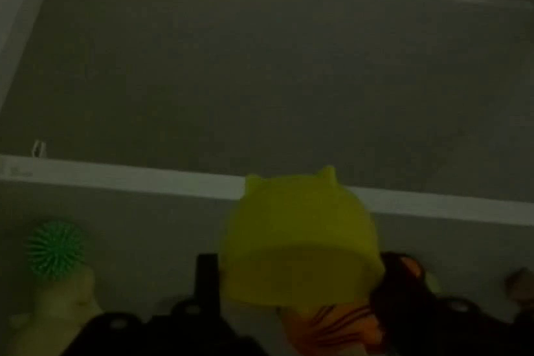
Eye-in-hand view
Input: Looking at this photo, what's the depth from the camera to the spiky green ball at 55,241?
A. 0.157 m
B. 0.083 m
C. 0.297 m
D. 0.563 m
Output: C
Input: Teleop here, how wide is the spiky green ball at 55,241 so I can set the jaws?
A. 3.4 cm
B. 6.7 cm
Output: A
